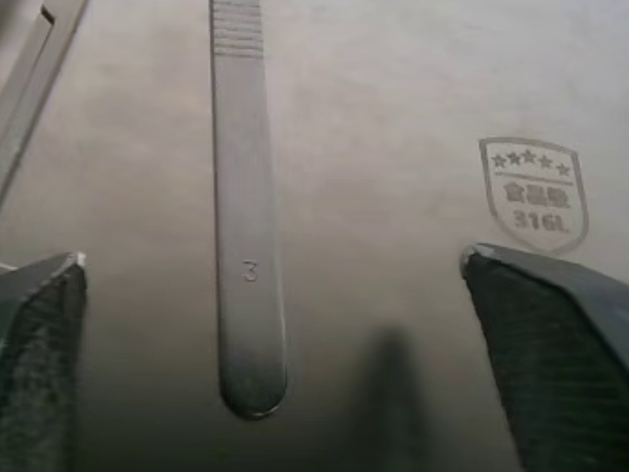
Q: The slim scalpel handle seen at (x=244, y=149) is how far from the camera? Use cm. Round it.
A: It's roughly 12 centimetres from the lens.
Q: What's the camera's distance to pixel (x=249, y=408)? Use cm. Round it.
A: 10 centimetres.
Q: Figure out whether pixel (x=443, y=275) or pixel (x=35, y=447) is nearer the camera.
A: Pixel (x=35, y=447), by the look of it.
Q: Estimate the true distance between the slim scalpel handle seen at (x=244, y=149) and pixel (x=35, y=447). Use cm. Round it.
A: roughly 6 centimetres
